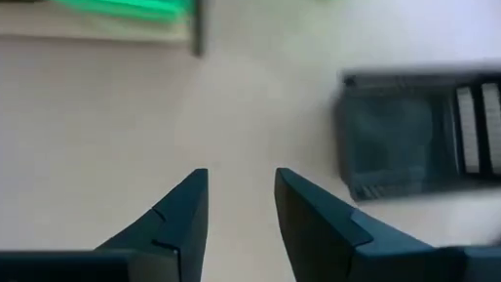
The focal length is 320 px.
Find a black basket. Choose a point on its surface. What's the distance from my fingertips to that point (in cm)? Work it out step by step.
Where the fingertips would meet: pixel (250, 185), depth ≈ 10.9 cm
Black basket: pixel (428, 123), depth ≈ 32.8 cm
Forward = object depth − fingertip depth = 32.8 − 10.9 = 21.9 cm
Right of the fingertips ≈ 20.7 cm
Down from the fingertips ≈ -2.7 cm
Straight-line distance = √(forward² + right² + down²) = √(21.9² + 20.7² + (-2.7)²) = 30.3 cm
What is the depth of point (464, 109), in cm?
31.7
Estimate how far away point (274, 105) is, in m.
0.32
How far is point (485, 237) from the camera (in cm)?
32.3
